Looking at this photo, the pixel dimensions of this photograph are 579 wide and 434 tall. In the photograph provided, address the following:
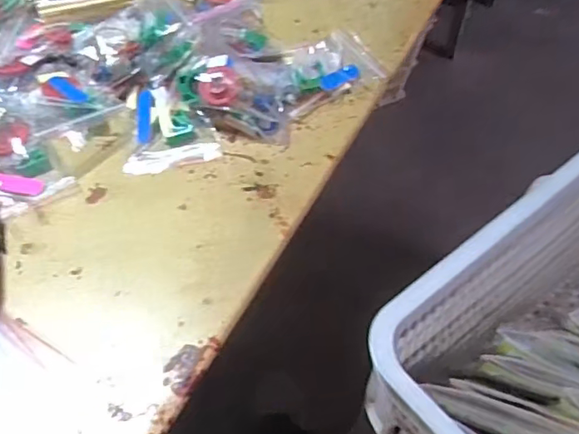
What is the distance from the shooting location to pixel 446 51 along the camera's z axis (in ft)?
5.132

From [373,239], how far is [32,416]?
1.836 meters

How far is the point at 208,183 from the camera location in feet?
1.420

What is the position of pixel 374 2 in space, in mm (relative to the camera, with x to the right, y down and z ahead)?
(87, -220, 577)

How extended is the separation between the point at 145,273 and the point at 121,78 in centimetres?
19.1

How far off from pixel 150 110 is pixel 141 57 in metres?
0.051

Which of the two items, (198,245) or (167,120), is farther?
(167,120)

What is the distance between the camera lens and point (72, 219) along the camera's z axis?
1.353ft

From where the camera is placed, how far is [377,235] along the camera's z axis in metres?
2.095

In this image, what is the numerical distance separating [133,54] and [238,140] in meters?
0.121

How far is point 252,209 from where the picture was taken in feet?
1.374

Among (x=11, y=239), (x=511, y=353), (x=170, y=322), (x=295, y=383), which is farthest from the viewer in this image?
(x=295, y=383)

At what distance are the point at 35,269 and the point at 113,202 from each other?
75 mm

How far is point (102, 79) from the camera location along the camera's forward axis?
1.559 ft

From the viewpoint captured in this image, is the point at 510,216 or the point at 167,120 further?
the point at 510,216

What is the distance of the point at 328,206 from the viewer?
2.098 m

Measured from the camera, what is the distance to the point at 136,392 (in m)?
0.333

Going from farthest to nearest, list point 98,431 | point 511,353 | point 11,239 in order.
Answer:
point 511,353 → point 11,239 → point 98,431

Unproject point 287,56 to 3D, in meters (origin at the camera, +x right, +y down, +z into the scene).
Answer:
(-0.002, -0.145, 0.502)

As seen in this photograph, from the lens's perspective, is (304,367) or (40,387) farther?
(304,367)

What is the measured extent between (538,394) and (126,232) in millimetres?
425

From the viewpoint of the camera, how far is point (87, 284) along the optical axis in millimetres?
379

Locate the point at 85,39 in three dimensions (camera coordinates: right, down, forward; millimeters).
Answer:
(-180, -156, 478)
